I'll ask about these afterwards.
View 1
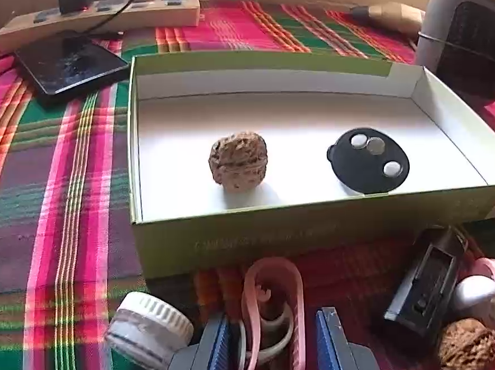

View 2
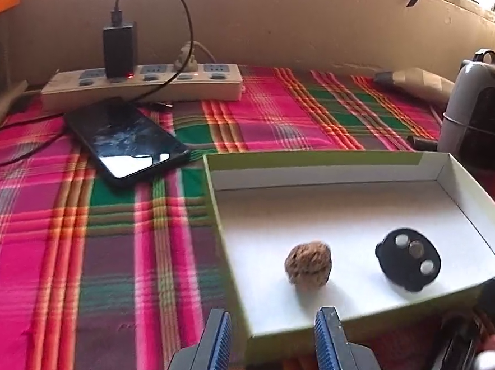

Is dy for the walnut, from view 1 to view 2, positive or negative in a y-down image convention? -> Positive
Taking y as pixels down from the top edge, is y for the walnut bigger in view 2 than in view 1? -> Yes
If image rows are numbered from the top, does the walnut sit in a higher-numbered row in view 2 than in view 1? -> Yes
